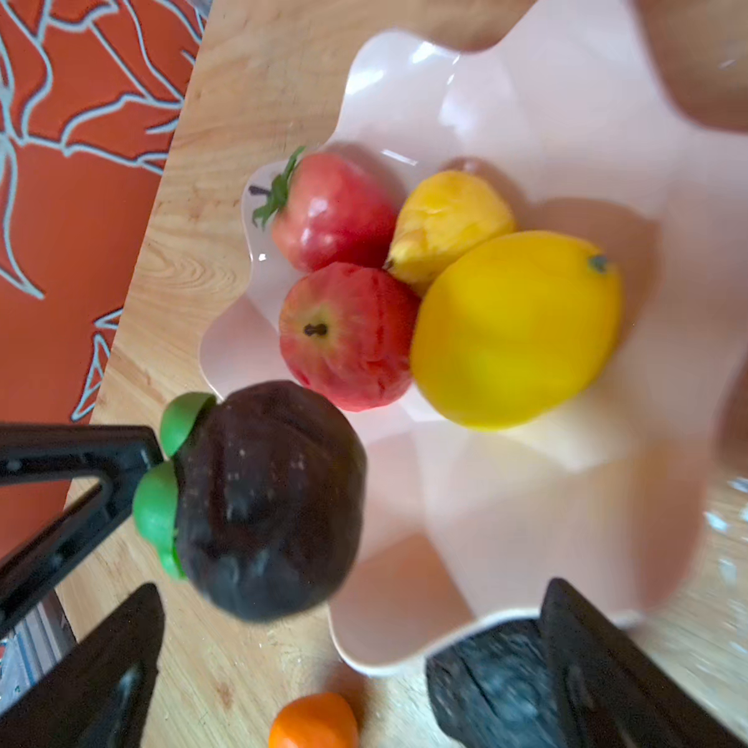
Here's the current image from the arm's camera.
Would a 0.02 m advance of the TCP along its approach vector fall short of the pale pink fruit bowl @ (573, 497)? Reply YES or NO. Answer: YES
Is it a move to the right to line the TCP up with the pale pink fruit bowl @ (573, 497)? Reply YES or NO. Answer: YES
